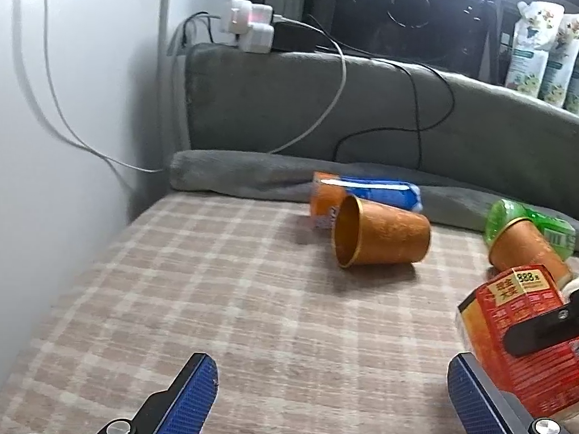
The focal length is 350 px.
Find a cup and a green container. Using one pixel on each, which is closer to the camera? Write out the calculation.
Cup: pixel (372, 233), depth ≈ 31.5 cm
Green container: pixel (558, 233), depth ≈ 38.4 cm
Compare the depths: 31.5 < 38.4
Closer to the camera: cup
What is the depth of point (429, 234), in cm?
34.6
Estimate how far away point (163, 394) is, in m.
0.09
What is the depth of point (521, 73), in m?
0.53
